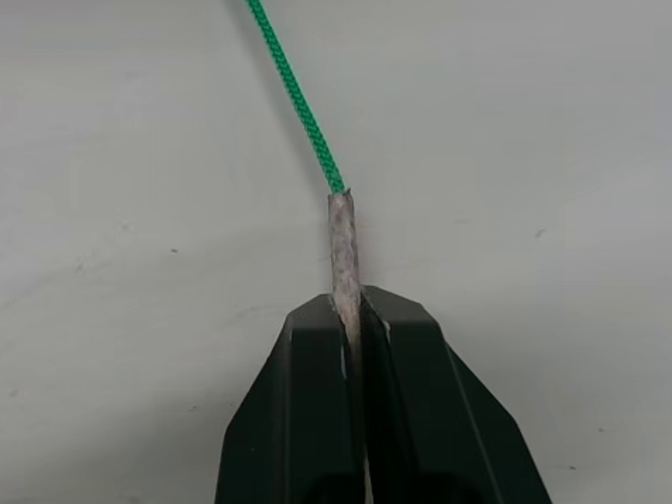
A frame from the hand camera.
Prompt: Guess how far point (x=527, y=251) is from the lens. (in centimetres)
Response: That's 11.7 centimetres.

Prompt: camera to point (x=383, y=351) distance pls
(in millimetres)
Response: That's 74 millimetres.

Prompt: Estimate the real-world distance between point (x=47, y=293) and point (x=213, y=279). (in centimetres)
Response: approx 3.0 centimetres

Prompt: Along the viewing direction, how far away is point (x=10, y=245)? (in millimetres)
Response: Somewhere near 99 millimetres.

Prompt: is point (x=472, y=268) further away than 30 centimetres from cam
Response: No.

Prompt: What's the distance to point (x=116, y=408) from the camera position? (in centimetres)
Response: Estimated at 9.2 centimetres.

